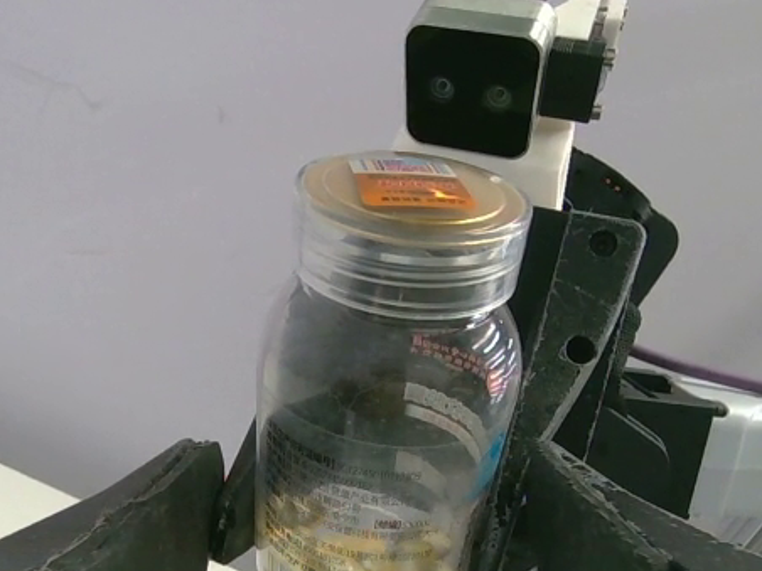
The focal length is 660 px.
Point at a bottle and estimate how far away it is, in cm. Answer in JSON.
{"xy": [391, 359], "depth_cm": 11.1}
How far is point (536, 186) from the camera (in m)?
0.21
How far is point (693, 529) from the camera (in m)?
0.10
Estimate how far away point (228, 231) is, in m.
0.55
